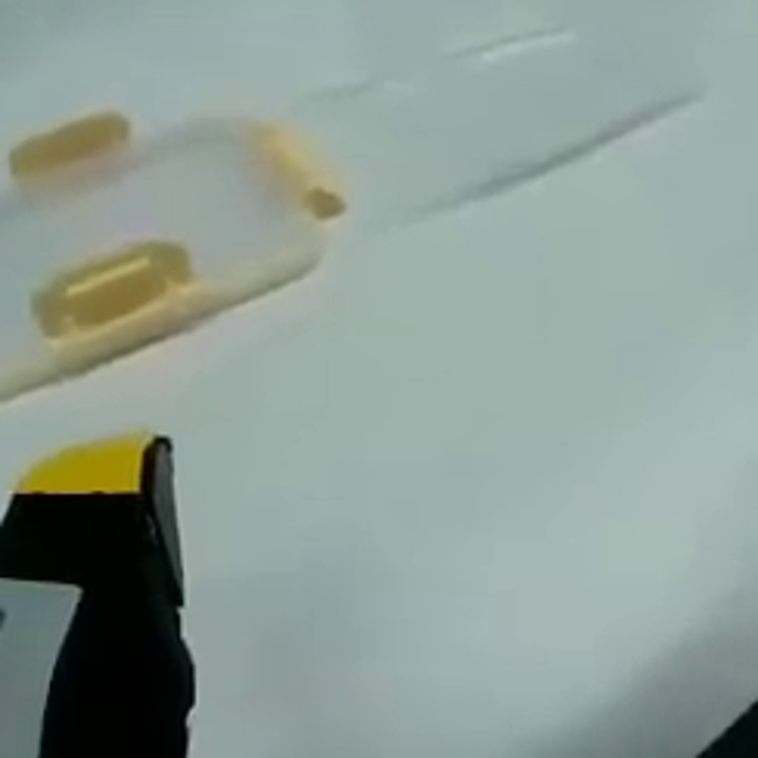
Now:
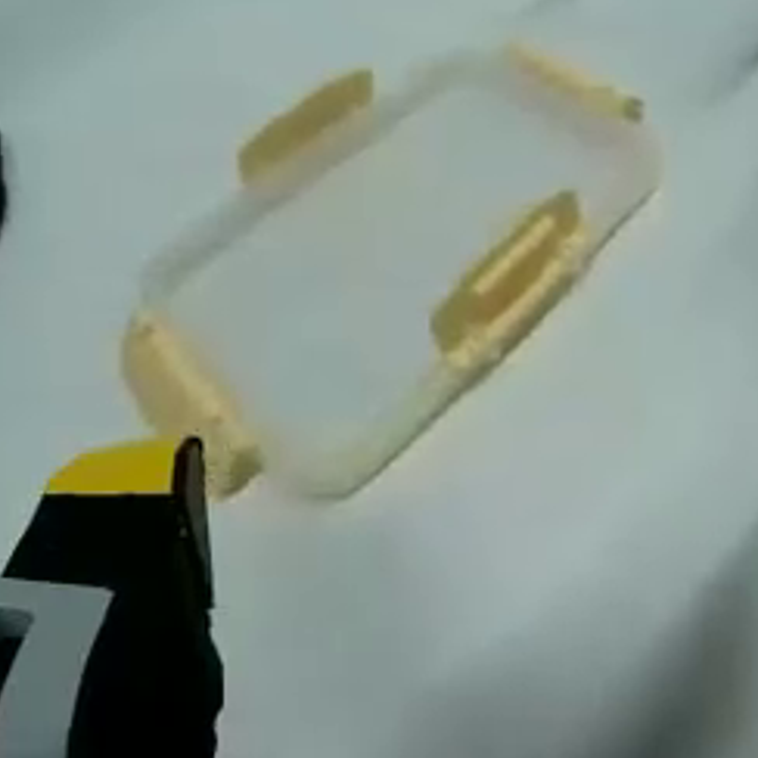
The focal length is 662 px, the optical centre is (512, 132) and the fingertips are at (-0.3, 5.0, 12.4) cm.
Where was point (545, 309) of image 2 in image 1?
[158, 336]
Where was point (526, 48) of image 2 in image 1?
[282, 130]
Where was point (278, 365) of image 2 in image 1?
out of view
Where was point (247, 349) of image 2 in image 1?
out of view
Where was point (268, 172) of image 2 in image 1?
[33, 176]
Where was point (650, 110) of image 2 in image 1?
[351, 207]
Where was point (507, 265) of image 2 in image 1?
[99, 283]
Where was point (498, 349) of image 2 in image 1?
[104, 350]
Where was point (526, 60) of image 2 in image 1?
[275, 140]
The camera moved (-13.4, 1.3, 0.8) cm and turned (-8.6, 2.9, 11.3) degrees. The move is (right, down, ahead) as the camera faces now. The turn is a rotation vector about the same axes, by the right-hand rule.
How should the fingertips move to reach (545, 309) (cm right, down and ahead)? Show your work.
In image 1: (158, 336)
Lens distortion: too large to triangulate
Depth ≈ 19.4 cm
Right of the camera = (x - centre x) * depth / focal length = (545 - 512) * 19.4 / 662 = 1.0 cm
Down from the camera = (y - centre y) * depth / focal length = (309 - 132) * 19.4 / 662 = 5.2 cm
Offset = (right, down, depth) - fingertips = (1.0, 5.2, 19.4) - (-0.3, 5.0, 12.4) = (1.3, 0.2, 7.0) cm
Between the fingers? no
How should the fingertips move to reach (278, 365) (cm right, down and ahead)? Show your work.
In image 1: out of view, so can't triangulate
Depth ≈ 18.4 cm
Right of the camera ≈ -7.2 cm
Down from the camera ≈ 7.1 cm
Offset = (right, down, depth) - fingertips = (-7.2, 7.1, 18.4) - (-0.3, 5.0, 12.4) = (-6.9, 2.1, 6.0) cm
Between the fingers? no
